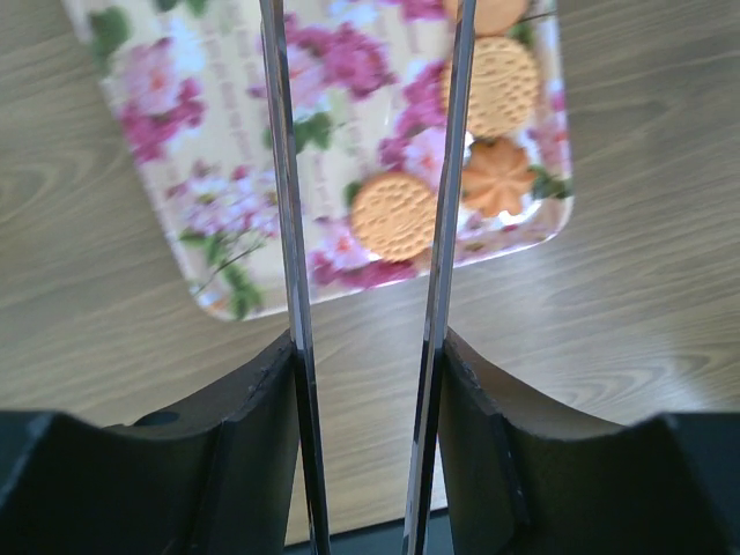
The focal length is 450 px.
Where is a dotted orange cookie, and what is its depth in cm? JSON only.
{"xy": [394, 207], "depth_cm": 24.0}
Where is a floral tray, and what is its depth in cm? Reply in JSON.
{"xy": [178, 60], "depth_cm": 22.1}
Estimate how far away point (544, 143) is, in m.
0.239
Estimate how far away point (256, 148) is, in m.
0.237
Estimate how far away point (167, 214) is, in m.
0.237
